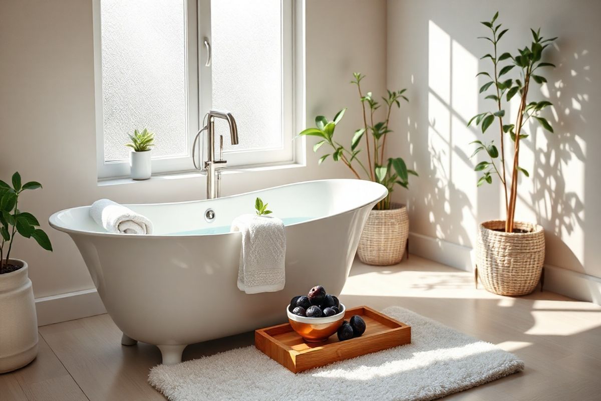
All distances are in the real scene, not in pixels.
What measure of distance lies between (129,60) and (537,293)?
2.56m

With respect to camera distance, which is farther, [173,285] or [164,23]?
[164,23]

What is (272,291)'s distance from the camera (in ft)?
9.50

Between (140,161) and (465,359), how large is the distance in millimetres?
1923

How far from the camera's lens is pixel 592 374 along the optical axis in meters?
2.73

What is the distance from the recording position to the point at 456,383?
103 inches

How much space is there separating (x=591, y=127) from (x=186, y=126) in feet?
7.13

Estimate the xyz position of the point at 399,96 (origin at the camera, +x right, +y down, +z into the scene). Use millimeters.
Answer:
(636, -668, 4359)

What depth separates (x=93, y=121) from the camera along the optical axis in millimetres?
3395

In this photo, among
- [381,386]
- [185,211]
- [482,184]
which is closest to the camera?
[381,386]

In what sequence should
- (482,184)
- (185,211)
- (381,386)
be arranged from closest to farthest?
1. (381,386)
2. (185,211)
3. (482,184)

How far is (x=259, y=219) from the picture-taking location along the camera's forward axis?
2.76 m

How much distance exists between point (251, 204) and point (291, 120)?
0.93m

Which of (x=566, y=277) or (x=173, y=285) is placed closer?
(x=173, y=285)

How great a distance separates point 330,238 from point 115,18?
5.48 feet

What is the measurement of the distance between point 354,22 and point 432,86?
65cm

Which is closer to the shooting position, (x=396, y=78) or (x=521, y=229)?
(x=521, y=229)

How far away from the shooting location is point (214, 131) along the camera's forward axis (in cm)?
371

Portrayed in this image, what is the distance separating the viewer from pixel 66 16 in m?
3.23

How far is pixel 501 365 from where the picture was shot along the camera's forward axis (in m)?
2.74

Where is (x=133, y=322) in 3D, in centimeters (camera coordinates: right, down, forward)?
(-67, 49, 275)

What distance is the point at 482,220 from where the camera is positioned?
405 cm

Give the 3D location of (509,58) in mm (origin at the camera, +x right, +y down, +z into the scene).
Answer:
(1157, -783, 3754)
